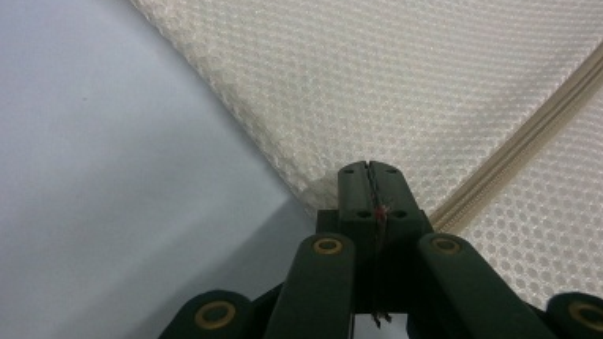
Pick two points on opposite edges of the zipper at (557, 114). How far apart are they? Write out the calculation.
Actual size: about 1.1 cm
Edges: (545, 103), (566, 123)
Size in the image = sqrt((566 - 545)^2 + (123 - 103)^2) = 29 px
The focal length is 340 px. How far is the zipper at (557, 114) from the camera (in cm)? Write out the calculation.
Distance from the camera = focal length * actual size / size in the image = 340 * 1.1 / 29 = 12.9 cm
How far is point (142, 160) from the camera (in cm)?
10.4
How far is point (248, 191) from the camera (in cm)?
10.7
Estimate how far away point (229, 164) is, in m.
0.108
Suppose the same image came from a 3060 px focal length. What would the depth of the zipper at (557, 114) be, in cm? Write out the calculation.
Distance from the camera = focal length * actual size / size in the image = 3060 * 1.1 / 29 = 116.1 cm
